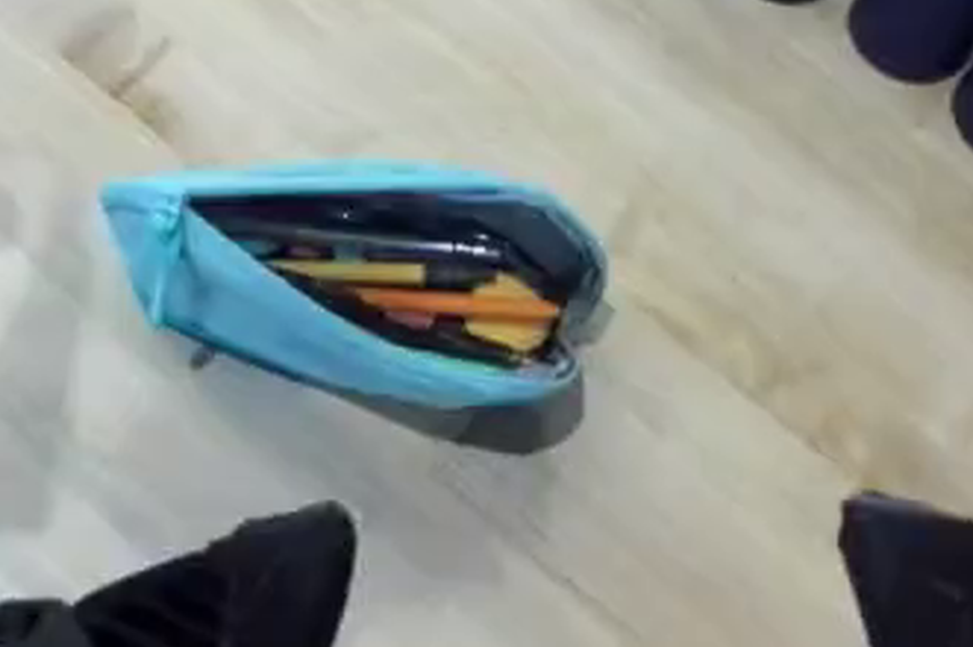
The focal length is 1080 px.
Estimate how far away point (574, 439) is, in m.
0.537
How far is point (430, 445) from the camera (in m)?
0.530
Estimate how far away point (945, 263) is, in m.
0.580
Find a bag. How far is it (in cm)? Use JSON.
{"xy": [210, 227], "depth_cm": 44.9}
